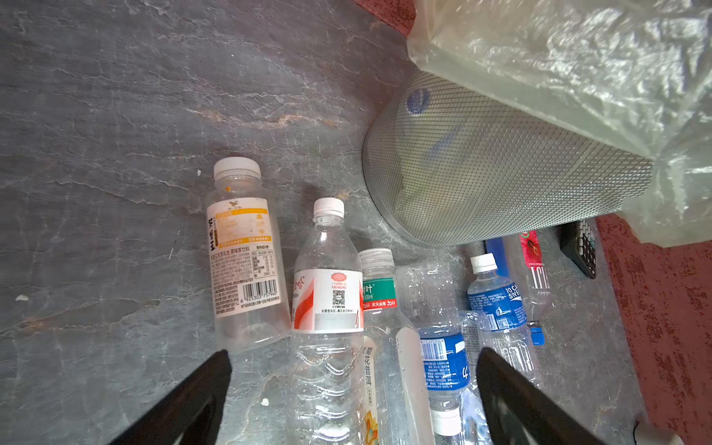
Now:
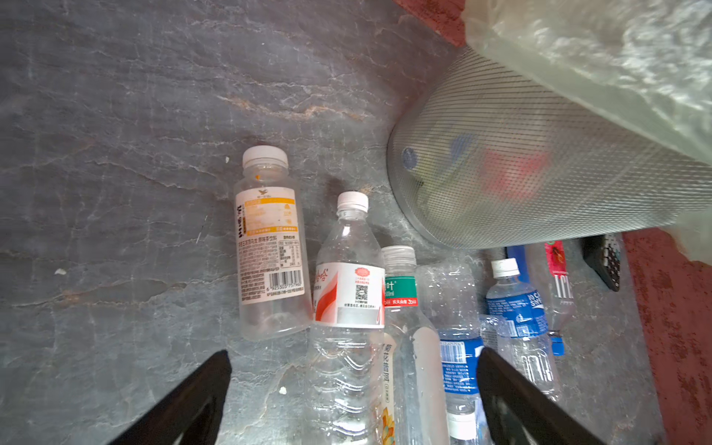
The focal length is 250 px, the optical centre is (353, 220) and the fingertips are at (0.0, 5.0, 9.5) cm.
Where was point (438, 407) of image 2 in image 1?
[421, 405]
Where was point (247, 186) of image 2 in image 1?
[219, 198]
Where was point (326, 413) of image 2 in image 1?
[307, 421]
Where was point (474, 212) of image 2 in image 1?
[449, 210]
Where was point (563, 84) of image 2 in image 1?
[501, 90]
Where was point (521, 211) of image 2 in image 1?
[490, 208]
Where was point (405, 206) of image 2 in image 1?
[383, 208]
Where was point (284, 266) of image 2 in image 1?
[258, 276]
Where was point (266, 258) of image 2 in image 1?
[239, 270]
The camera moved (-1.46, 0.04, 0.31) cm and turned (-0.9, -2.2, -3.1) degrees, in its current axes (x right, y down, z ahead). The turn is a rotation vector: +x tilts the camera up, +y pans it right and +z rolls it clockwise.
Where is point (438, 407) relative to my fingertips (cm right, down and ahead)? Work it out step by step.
In image 1: (421, 405)
Lens distortion: small
Corrected for the turn = (421, 405) rotated by (0.9, 2.2, 3.1) degrees = (421, 405)
Disparity in x = 421 - 438 = -17 px
Pixels from centre = 421 - 353 = 68 px
Depth = (focal length * move right - pixels from centre * move ahead) / disparity = (250 * (-1.46) - 68 * 0.31) / (-17) = (-365 - 21.08) / (-17) = -386.08 / (-17) = 22.7 cm
Right of the camera: about 7.7 cm
Down from the camera: about 15.9 cm
From the fingertips = (right, down, depth) - fingertips = (7.7, 15.9, 22.7) - (0.0, 5.0, 9.5) = (7.7, 10.9, 13.2) cm
Between the fingers? no
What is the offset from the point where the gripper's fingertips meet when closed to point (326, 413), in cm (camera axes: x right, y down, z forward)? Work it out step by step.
In image 1: (307, 421)
Lens distortion: small
Corrected for the turn = (307, 421) rotated by (0.9, 2.2, 3.1) degrees = (307, 411)
Disparity in x = 307 - 326 = -19 px
Pixels from centre = 307 - 353 = -46 px
Depth = (focal length * move right - pixels from centre * move ahead) / disparity = (250 * (-1.46) - (-46) * 0.31) / (-19) = (-365 - (-14.26)) / (-19) = -350.74 / (-19) = 18.5 cm
Right of the camera: about -2.0 cm
Down from the camera: about 13.4 cm
From the fingertips = (right, down, depth) - fingertips = (-2.0, 13.4, 18.5) - (0.0, 5.0, 9.5) = (-2.0, 8.4, 9.0) cm
Between the fingers? no
